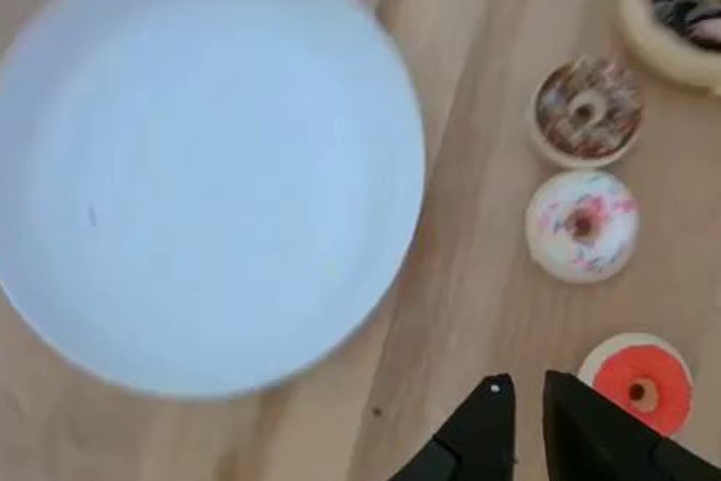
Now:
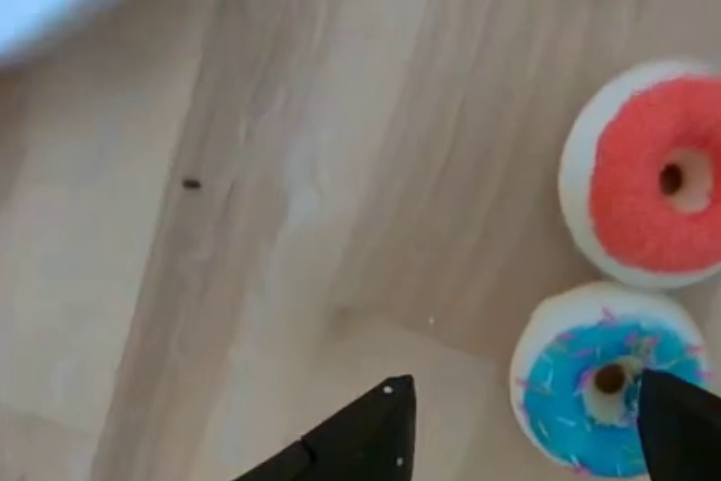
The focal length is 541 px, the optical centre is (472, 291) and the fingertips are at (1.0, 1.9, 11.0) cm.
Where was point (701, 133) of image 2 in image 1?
[646, 371]
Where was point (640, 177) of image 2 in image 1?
[619, 392]
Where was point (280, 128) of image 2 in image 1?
[424, 379]
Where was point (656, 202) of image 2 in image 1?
[629, 406]
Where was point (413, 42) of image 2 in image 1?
[493, 327]
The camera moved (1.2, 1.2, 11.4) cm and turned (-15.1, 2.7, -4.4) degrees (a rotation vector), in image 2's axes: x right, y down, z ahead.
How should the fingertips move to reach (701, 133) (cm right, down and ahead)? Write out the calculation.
Same point in image 1: (646, 371)
Lens distortion: small
Without the rotation = (646, 371) rotated by (15.1, -2.7, 4.4) degrees = (616, 239)
Disparity in y = 239 - 133 = 106 px
Pixels from centre = 239 - 291 = -52 px
Depth = (focal length * move down - pixels from centre * move ahead) / disparity = (541 * 1.2 - (-52) * 11.4) / 106 = (649.2 - (-592.8)) / 106 = 1242 / 106 = 11.7 cm
Right of the camera = (x - centre x) * depth / focal length = (701 - 472) * 11.7 / 541 = 5.0 cm
Down from the camera = (y - centre y) * depth / focal length = (133 - 291) * 11.7 / 541 = -3.4 cm
Offset = (right, down, depth) - fingertips = (5.0, -3.4, 11.7) - (1.0, 1.9, 11.0) = (4.0, -5.3, 0.7) cm
Would closing now pinch that exact spot? no
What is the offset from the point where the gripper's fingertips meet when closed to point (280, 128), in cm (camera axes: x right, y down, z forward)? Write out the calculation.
Same point in image 1: (424, 379)
Lens distortion: small
Without the rotation = (424, 379) rotated by (15.1, -2.7, 4.4) degrees = (397, 231)
Disparity in x = 397 - 280 = 117 px
Pixels from centre = 397 - 472 = -75 px
Depth = (focal length * move right - pixels from centre * move ahead) / disparity = (541 * 1.2 - (-75) * 11.4) / 117 = (649.2 - (-855)) / 117 = 1504.2 / 117 = 12.9 cm
Right of the camera = (x - centre x) * depth / focal length = (280 - 472) * 12.9 / 541 = -4.6 cm
Down from the camera = (y - centre y) * depth / focal length = (128 - 291) * 12.9 / 541 = -3.9 cm
Offset = (right, down, depth) - fingertips = (-4.6, -3.9, 12.9) - (1.0, 1.9, 11.0) = (-5.6, -5.8, 1.9) cm
Would closing now pinch that exact spot? no
